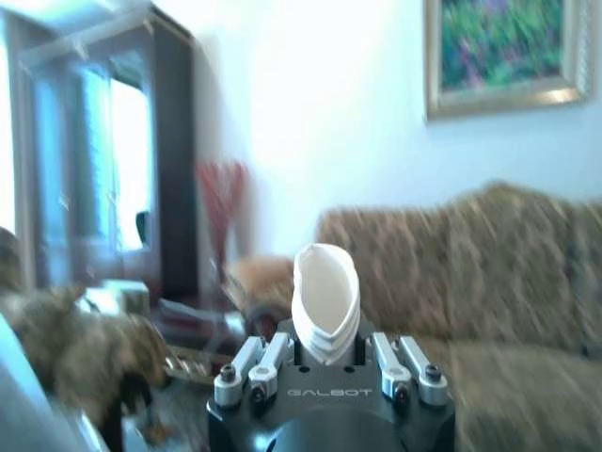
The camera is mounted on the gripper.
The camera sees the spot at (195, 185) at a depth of 2509 mm.
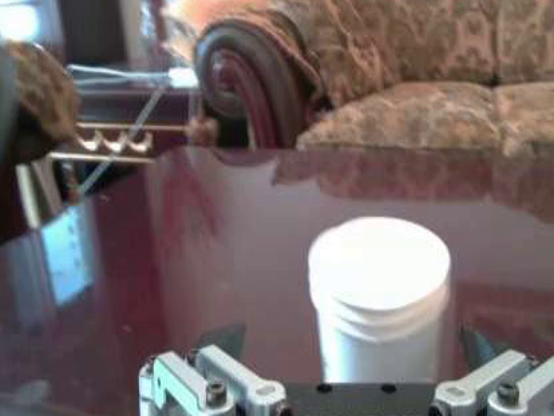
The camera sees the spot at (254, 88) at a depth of 1219 mm.
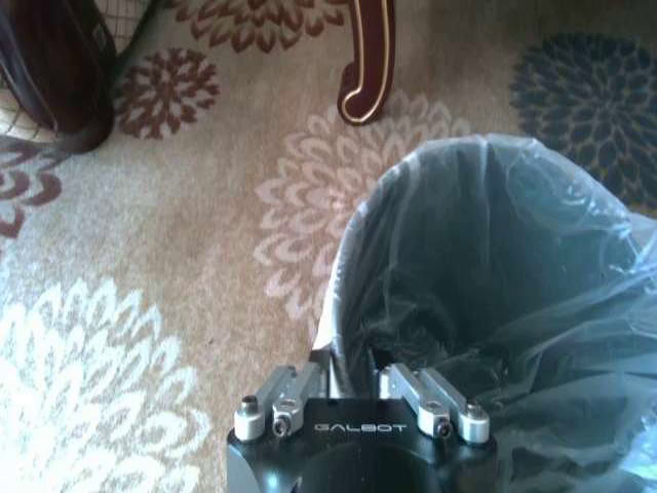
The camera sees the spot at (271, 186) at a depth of 595 mm.
